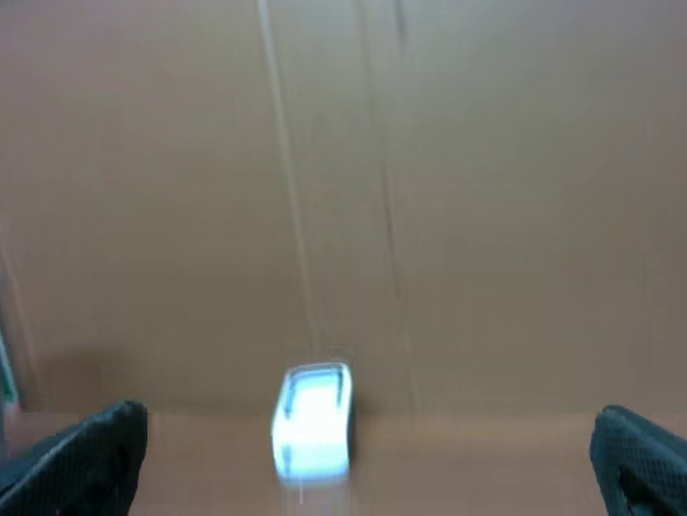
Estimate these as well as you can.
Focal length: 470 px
Question: Which one's further back, the spot at pixel <566, 254> or the spot at pixel <76, 182>?
Answer: The spot at pixel <76, 182>

Question: What's nearer the camera in this picture, the spot at pixel <684, 245> or the spot at pixel <637, 490>?
Answer: The spot at pixel <637, 490>

Question: Looking at this photo, what's the depth of the spot at pixel <644, 58>?
Answer: Roughly 49.3 cm

